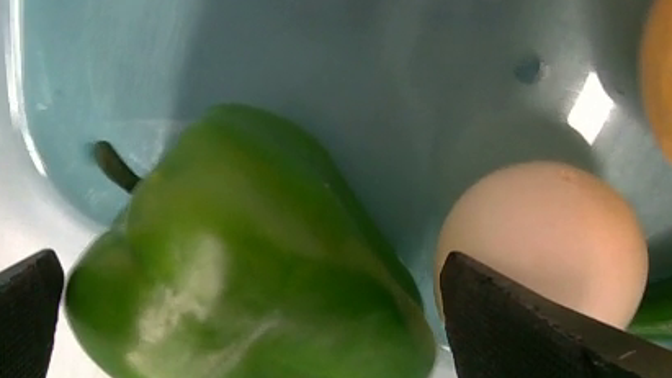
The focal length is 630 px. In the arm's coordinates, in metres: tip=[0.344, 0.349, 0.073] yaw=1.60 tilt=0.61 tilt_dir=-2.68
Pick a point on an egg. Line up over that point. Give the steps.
Egg: pixel (543, 221)
Spot straight below the gripper: (240, 255)
Error right in the picture ≈ 0.066 m
Error up in the picture ≈ 0.013 m
Picture right, in the arm's axes = (cos(yaw), sin(yaw)) = (cos(1.60), sin(1.60)) = (-0.029, 1.000)
Picture up, in the arm's axes = (-sin(yaw), cos(yaw)) = (-1.000, -0.029)
Move = error right · picture right + error up · picture up = 0.066 · (-0.029, 1.000) + 0.013 · (-1.000, -0.029) = (-0.015, 0.066) m
Target = tip + move = (0.344, 0.349) + (-0.015, 0.066) = (0.329, 0.415) m
Length of the move = √((-0.015)² + 0.066²) = 0.068 m
Lined up before moving (within 0.02 m)? 0.068 ≥ 0.02, so no
